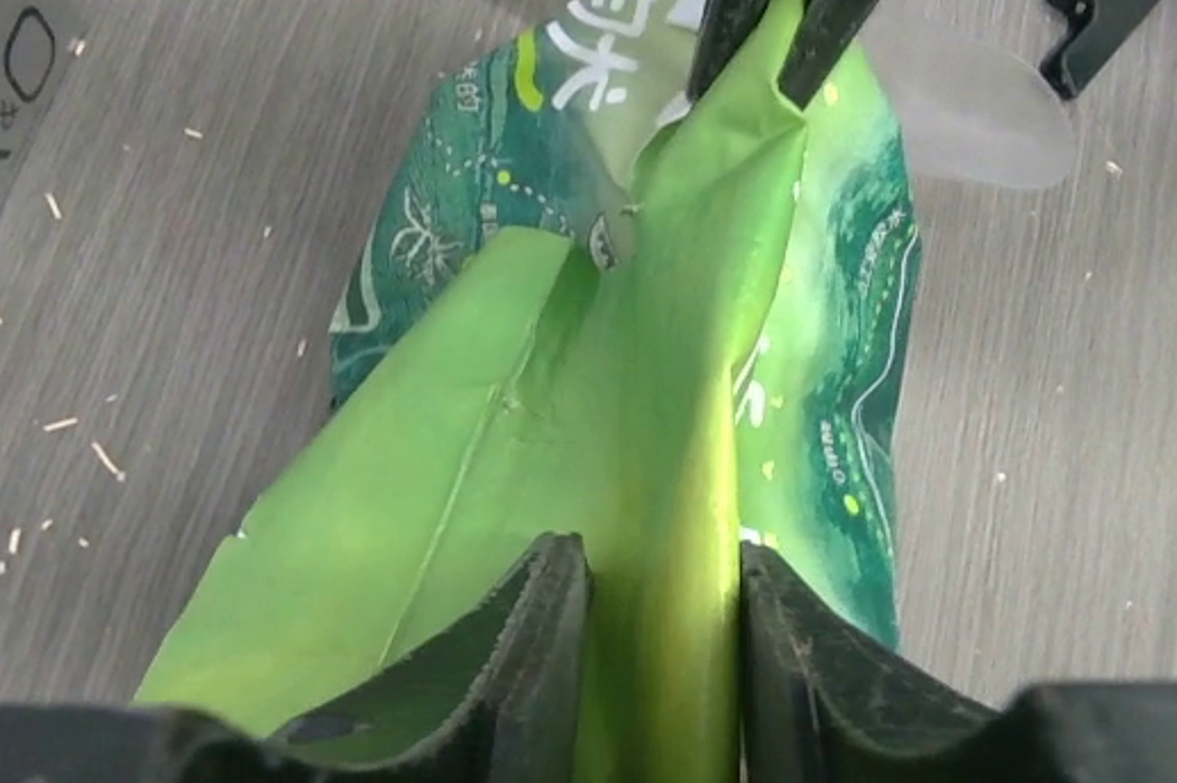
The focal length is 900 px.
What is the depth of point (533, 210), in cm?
18.3
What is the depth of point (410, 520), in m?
0.150
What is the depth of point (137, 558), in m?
0.265
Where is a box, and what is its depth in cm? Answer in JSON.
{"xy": [17, 30], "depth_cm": 24.7}
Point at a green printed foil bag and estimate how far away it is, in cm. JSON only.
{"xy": [622, 322], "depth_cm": 16.0}
